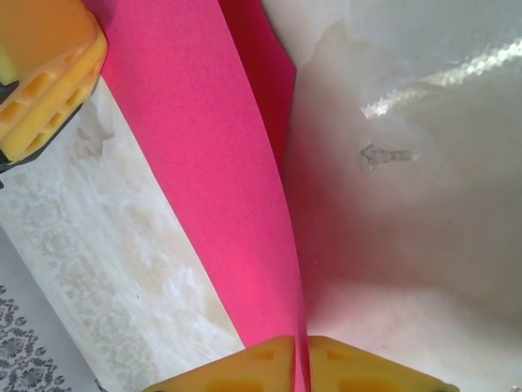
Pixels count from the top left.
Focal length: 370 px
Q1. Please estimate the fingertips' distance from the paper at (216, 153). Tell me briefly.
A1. About 6.9 cm.

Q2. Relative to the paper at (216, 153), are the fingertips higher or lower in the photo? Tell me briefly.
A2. The fingertips are lower in the photo.

